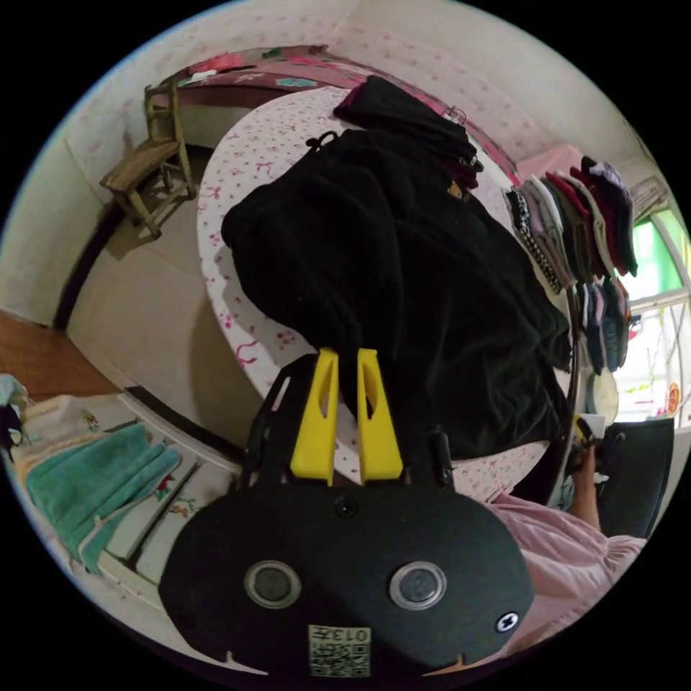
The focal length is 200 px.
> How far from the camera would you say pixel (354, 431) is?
22.3 cm
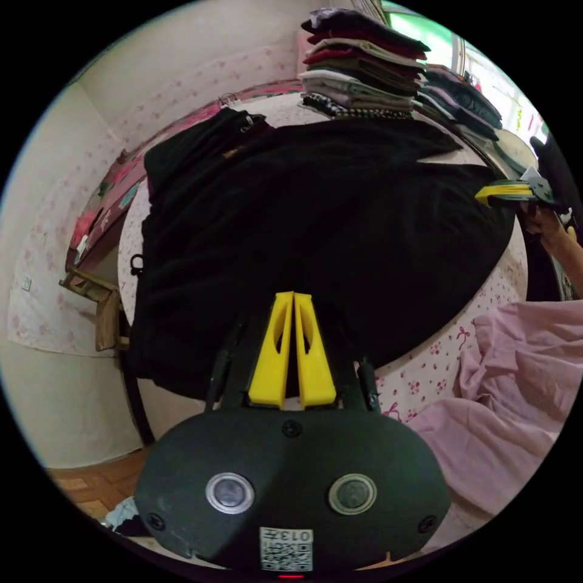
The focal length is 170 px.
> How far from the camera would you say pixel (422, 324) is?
18.7 cm
